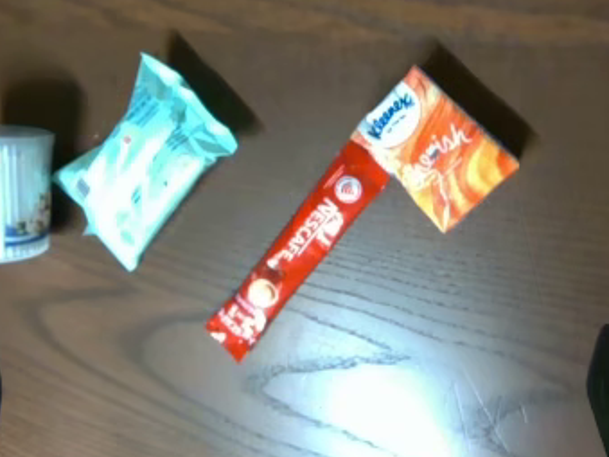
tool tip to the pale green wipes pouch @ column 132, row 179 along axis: 25.9 cm.
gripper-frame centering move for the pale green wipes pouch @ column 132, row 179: Left by 9.8 cm, down by 8.8 cm.
